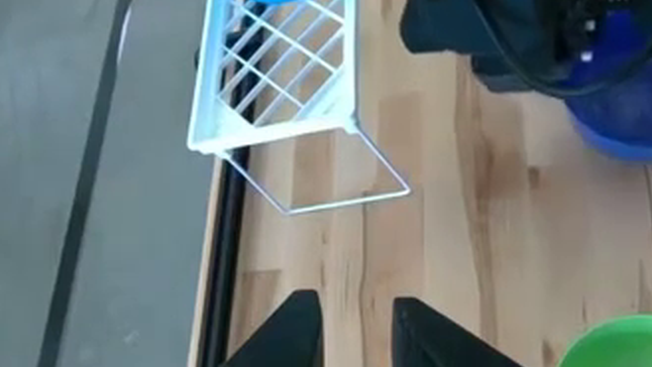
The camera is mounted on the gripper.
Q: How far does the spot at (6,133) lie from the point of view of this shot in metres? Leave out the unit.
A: 2.29
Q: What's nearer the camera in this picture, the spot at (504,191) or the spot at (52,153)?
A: spot at (504,191)
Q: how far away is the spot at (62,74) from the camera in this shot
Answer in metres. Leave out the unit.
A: 2.30
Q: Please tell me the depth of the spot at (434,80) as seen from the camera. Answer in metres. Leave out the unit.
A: 0.61
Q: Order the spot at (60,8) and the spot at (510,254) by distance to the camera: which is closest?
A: spot at (510,254)
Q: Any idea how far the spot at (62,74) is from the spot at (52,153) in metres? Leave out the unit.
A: 0.34
